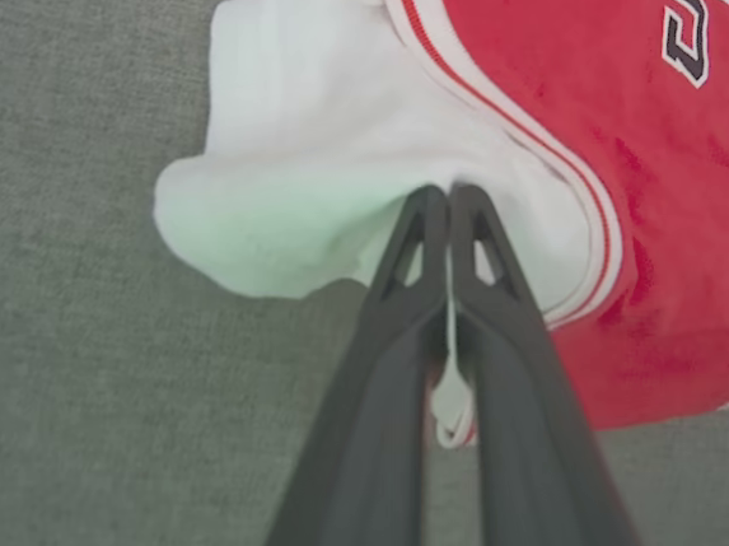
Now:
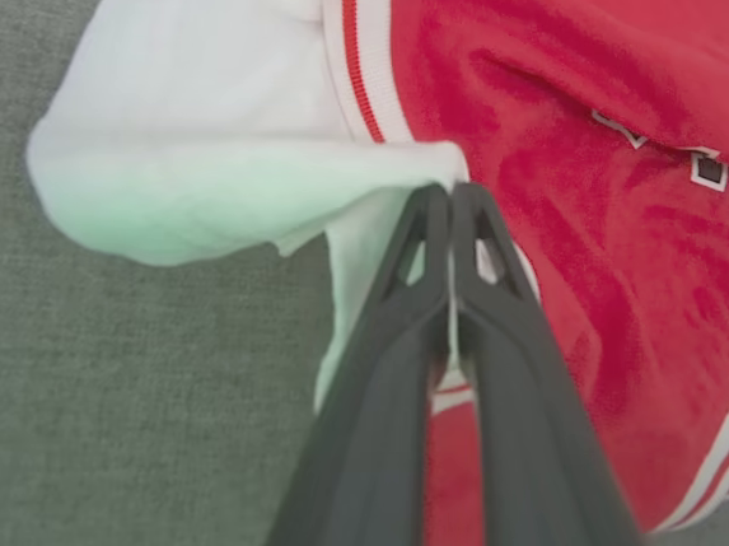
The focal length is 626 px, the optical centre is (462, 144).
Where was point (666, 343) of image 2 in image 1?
out of view
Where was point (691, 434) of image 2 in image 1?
out of view
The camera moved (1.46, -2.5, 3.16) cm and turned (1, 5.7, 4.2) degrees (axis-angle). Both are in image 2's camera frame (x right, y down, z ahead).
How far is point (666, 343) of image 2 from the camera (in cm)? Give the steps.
Match in image 1: out of view, so can't triangulate
Depth ≈ 17.8 cm
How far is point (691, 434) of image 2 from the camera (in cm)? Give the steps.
Match in image 1: out of view, so can't triangulate
Depth ≈ 16.3 cm
